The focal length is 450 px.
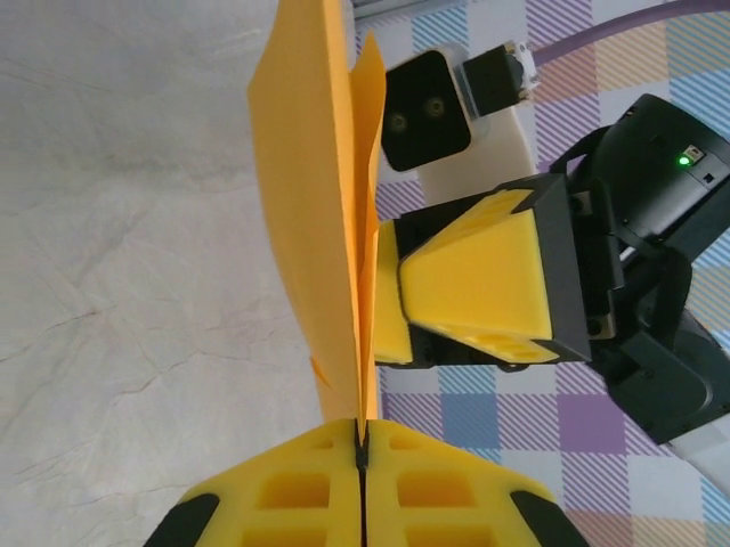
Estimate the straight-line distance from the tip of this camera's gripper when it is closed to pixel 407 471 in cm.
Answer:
2.5

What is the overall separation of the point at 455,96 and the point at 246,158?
0.24 m

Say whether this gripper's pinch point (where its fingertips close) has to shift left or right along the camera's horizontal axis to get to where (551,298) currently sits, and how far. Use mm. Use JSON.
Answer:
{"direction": "right", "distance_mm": 49}

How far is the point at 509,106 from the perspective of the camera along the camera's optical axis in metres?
0.17

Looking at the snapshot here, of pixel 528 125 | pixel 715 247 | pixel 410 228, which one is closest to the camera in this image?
pixel 410 228

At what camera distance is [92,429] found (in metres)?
0.22

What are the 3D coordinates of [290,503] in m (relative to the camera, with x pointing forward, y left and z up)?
(0.071, 0.011, -0.037)

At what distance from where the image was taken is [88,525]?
0.701ft

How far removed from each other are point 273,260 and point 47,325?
212 mm

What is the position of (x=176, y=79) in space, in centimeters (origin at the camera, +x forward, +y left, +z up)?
(29.5, 12.1, 13.0)

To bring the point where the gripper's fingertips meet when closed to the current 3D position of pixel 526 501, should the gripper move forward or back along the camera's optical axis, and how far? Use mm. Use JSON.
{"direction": "back", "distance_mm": 33}

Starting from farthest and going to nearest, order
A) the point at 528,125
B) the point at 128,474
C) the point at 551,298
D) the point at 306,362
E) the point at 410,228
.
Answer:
the point at 528,125, the point at 306,362, the point at 128,474, the point at 410,228, the point at 551,298

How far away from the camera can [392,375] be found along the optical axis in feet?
2.35

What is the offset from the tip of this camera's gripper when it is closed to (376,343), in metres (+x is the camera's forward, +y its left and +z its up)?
(0.065, -0.006, 0.011)

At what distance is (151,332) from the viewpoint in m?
0.26

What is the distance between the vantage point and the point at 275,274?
40.3 cm

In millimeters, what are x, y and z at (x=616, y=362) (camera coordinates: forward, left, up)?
(227, -132, -45)

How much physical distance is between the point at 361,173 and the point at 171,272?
222mm

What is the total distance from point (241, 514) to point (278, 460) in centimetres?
1.4

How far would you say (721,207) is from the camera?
204 millimetres

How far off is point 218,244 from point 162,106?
0.322 ft

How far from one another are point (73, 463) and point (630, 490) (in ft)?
2.25

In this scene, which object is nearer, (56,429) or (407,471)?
(407,471)

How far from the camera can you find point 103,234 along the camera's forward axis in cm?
23.3

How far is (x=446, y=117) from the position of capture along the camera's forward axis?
178mm

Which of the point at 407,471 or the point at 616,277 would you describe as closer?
the point at 407,471

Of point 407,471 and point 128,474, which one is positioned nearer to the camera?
point 407,471
